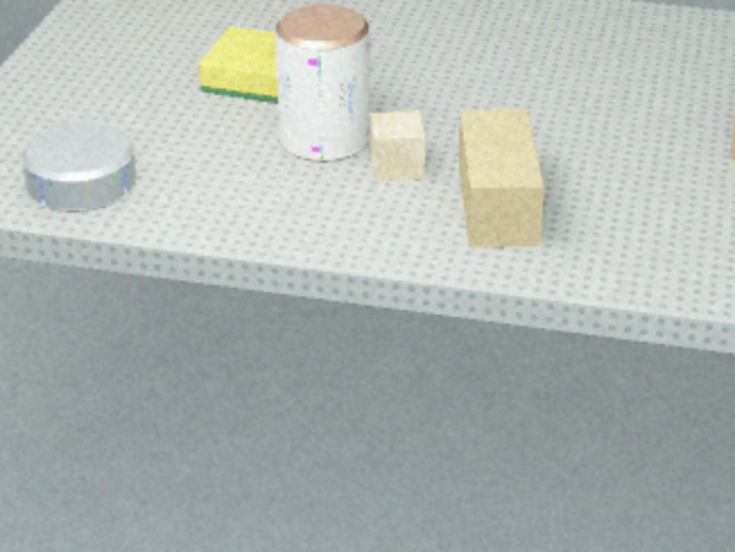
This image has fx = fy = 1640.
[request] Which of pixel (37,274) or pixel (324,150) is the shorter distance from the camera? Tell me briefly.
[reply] Looks like pixel (324,150).
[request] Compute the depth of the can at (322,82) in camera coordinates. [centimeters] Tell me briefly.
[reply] It's roughly 128 cm from the lens.
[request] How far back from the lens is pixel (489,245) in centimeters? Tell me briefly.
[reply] The camera is 123 cm from pixel (489,245).
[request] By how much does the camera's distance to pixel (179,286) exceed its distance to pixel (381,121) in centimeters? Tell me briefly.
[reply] Close to 102 cm.
